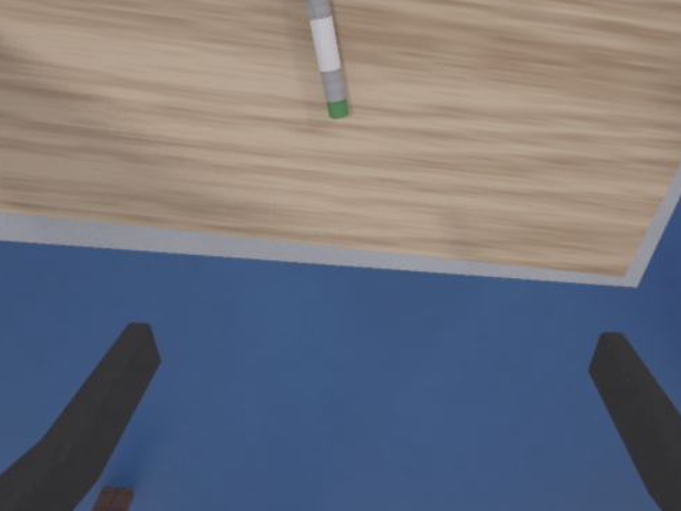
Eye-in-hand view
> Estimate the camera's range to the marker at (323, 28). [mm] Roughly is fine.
311
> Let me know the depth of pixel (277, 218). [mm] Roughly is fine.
405
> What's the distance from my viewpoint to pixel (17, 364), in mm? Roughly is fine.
1528
